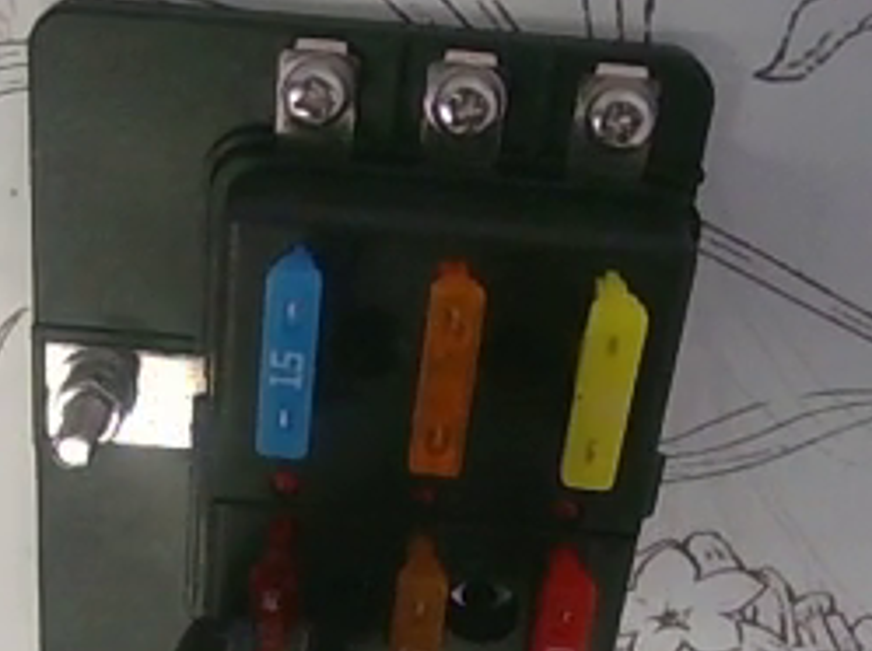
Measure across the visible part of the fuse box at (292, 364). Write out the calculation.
Real size ≈ 7.0 cm
Edge pixels: (36, 343), (667, 395)
Size in pixels = √((667 - 36)² + (395 - 343)²) = 633 px
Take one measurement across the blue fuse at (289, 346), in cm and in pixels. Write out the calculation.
Real size ≈ 2.2 cm
Edge pixels: (282, 460), (295, 250)
Size in pixels = √((295 - 282)² + (460 - 250)²) = 210 px
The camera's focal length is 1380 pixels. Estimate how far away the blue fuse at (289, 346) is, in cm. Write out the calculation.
Distance = focal length · real size / size in pixels = 1380 · 2.2 / 210 = 14.5 cm
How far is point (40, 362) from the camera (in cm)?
15.9
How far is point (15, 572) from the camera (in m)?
0.178
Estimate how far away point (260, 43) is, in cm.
14.0
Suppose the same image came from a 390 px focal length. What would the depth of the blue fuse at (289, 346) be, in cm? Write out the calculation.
Distance = focal length · real size / size in pixels = 390 · 2.2 / 210 = 4.1 cm
